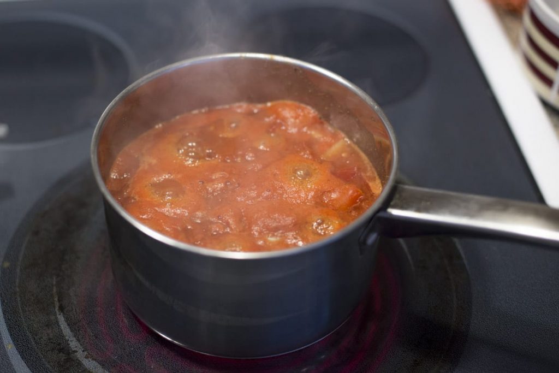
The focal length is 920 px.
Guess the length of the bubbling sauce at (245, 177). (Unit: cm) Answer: Around 16.5 cm.
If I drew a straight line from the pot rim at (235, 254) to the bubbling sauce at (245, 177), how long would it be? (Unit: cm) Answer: Around 11.3 cm.
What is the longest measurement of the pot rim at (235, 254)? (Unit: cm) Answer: Around 16.0 cm.
